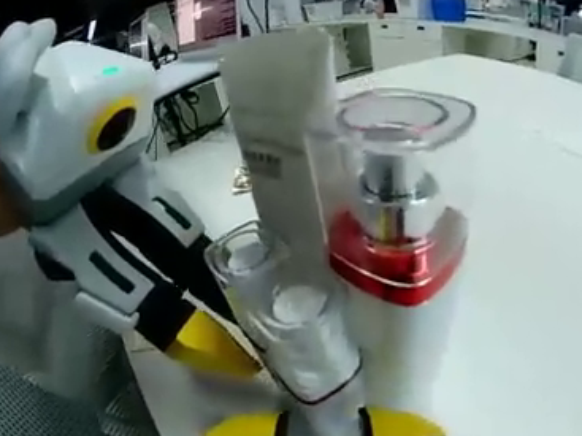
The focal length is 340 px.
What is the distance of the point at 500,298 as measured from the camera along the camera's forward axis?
201mm

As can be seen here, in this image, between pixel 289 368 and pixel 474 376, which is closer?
pixel 289 368

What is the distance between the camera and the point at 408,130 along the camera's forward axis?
6.9cm

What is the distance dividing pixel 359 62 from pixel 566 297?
3.818 m

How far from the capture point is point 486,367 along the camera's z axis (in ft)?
0.538

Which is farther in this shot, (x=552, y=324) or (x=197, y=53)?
(x=197, y=53)

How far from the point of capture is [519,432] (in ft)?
0.407

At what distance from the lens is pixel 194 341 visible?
0.139m

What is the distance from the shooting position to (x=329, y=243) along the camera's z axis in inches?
4.09

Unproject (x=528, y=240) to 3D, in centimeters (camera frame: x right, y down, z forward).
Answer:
(20.6, 1.4, 23.7)

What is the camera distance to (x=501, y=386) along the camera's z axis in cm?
15.1

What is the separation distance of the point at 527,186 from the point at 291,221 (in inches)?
12.21

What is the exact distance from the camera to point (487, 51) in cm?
250.0

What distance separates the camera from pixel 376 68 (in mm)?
2850

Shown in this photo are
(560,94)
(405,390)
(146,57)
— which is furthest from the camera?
(146,57)

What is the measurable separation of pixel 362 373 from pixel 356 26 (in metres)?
3.871

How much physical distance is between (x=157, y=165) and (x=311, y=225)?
518mm

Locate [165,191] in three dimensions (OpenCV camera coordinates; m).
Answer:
(-0.071, -0.017, 0.180)

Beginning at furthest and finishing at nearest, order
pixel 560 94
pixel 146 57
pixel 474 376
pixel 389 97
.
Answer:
pixel 146 57, pixel 560 94, pixel 474 376, pixel 389 97

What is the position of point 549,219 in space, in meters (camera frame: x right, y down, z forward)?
(0.247, -0.007, 0.251)

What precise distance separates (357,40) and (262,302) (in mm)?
3875
